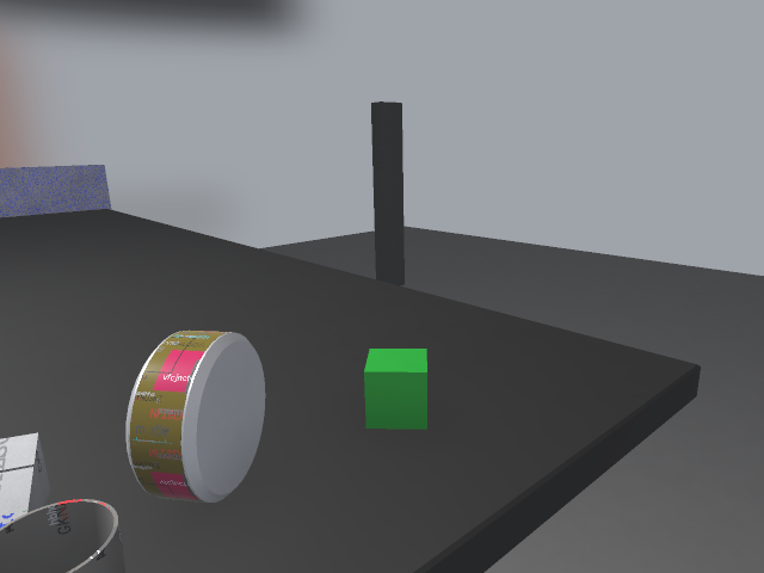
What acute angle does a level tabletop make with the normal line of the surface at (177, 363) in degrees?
60 degrees.
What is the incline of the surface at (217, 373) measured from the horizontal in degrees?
90 degrees.
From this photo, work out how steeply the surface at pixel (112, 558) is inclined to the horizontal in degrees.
89 degrees.
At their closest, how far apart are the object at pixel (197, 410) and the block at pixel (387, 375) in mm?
61mm.
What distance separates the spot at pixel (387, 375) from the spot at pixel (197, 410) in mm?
126mm.
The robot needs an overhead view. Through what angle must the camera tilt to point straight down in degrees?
75 degrees.
